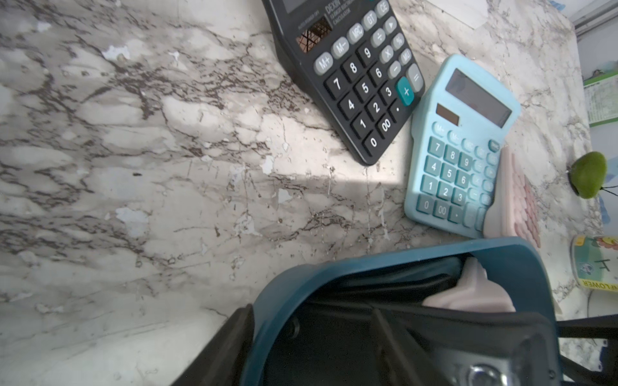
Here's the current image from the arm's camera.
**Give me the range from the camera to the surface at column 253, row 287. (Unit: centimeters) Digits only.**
14

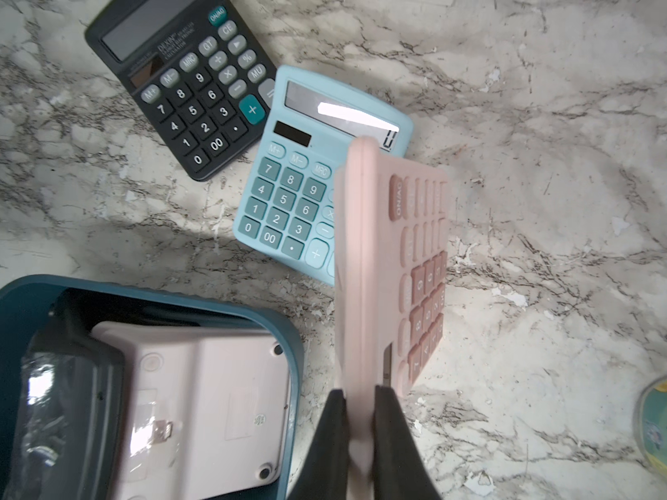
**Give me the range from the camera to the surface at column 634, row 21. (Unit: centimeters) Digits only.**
23

